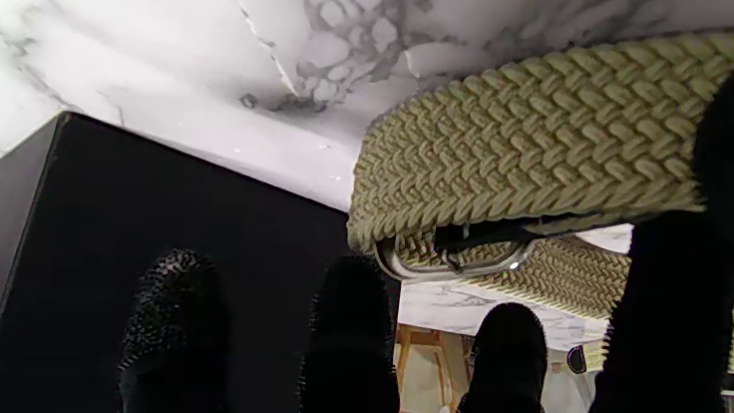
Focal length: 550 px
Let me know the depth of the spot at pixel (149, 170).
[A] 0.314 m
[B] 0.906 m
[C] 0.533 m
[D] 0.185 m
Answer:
D
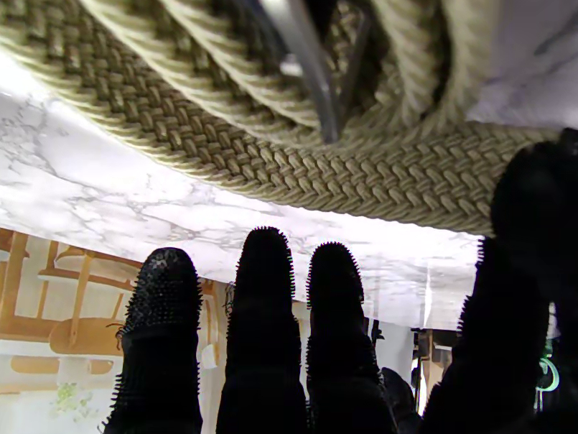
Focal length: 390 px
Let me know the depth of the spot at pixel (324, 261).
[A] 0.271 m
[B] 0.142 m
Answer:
B
